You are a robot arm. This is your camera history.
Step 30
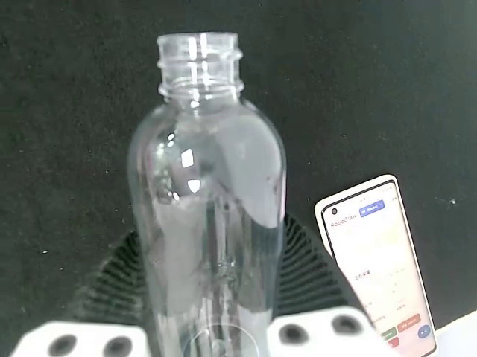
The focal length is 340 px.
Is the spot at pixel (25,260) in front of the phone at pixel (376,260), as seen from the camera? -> Yes
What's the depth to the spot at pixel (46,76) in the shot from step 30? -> 8.0in
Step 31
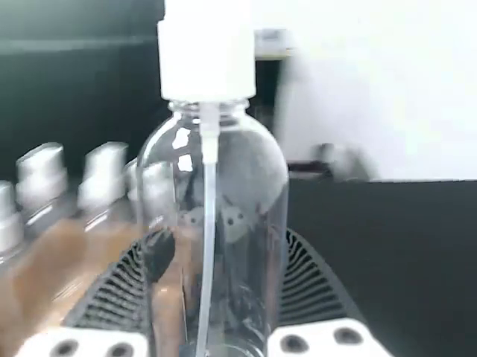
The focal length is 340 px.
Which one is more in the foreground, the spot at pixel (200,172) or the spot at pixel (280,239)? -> The spot at pixel (200,172)
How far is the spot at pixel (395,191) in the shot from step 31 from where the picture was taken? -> 16.9in
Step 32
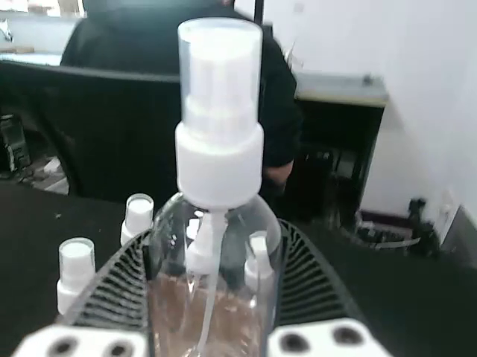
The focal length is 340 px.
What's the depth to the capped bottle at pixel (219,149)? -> 3.8in
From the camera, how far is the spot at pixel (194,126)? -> 3.7in
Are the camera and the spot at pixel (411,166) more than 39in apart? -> Yes
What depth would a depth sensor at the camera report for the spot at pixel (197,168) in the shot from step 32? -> 3.9in
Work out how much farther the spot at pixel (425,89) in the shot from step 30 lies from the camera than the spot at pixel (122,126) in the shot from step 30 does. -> 2.2in
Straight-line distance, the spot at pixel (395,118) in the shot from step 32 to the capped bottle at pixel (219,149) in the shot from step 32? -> 64.1in
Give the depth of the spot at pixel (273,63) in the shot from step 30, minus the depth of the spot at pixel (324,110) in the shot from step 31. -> -51.8in
